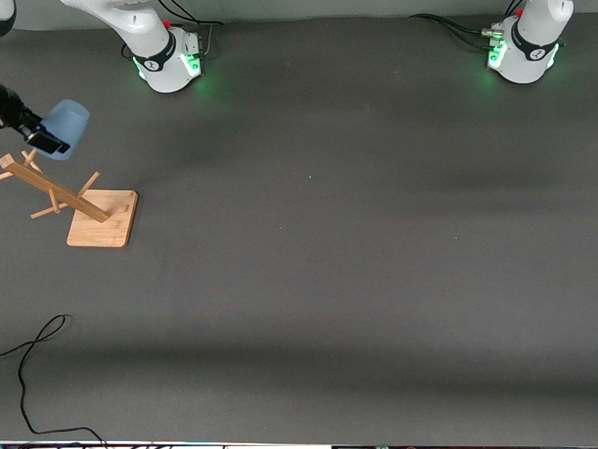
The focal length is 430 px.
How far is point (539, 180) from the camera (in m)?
1.122
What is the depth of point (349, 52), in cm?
128.0
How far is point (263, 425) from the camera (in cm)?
94.8
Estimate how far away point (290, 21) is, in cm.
134.1
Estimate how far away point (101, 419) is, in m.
0.964
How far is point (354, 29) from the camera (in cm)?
131.0
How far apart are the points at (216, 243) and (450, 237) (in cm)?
59.6
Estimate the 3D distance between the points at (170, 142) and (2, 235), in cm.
49.7
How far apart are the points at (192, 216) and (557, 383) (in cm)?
96.0
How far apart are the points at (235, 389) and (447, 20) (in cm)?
118.5
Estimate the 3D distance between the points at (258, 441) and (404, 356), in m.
0.373
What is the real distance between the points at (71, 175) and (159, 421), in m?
0.703
